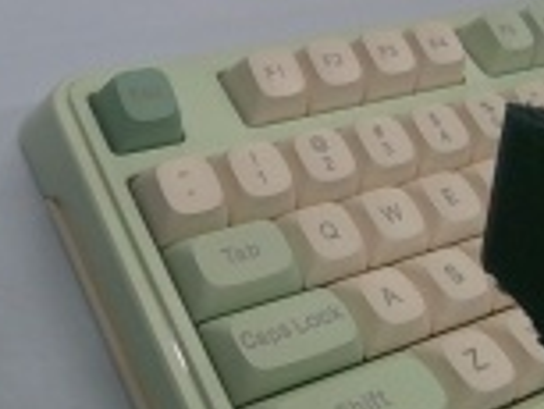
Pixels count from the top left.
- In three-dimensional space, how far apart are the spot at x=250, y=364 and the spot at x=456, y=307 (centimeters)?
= 5.2
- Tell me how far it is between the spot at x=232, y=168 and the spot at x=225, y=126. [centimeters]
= 2.2
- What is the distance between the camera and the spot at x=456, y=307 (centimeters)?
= 18.0
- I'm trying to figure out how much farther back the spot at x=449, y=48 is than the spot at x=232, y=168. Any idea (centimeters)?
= 5.2
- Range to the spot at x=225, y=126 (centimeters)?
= 19.7
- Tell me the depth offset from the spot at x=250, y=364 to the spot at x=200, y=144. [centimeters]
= 3.7
